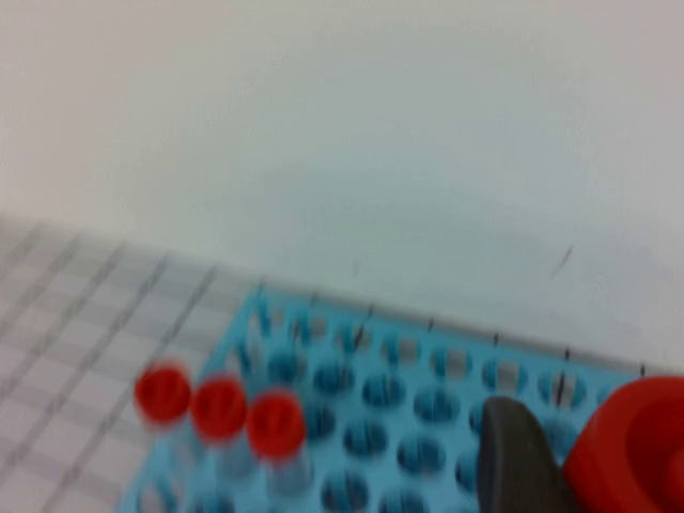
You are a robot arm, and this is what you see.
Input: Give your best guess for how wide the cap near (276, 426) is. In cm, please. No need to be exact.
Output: 3 cm
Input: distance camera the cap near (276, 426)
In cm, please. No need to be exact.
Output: 32 cm
